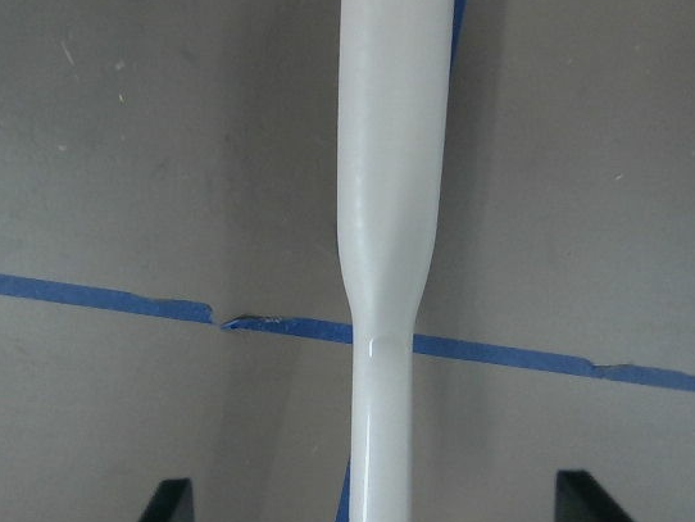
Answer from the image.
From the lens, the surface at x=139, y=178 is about 0.261 metres away.
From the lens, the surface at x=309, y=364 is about 0.291 metres away.
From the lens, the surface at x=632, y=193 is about 0.283 metres away.
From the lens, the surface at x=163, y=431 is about 0.293 metres away.
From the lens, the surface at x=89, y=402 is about 0.286 metres away.
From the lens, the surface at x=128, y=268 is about 0.271 metres away.
